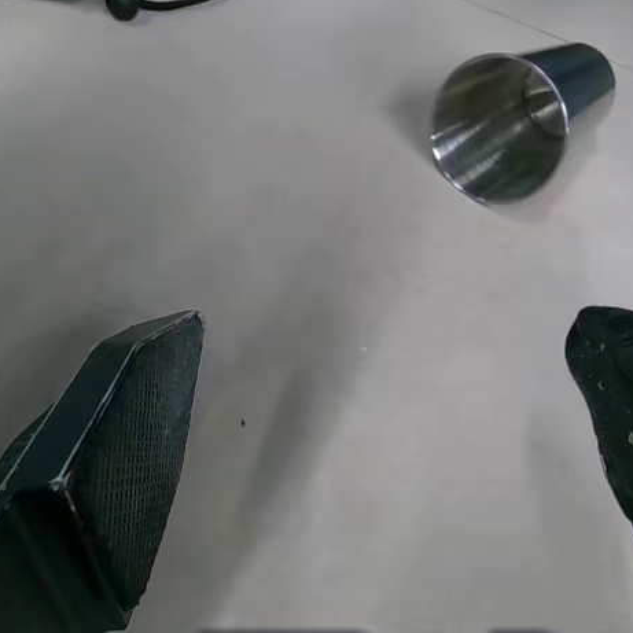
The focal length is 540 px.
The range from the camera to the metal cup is 24.6 centimetres.
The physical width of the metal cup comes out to 8.2 centimetres.
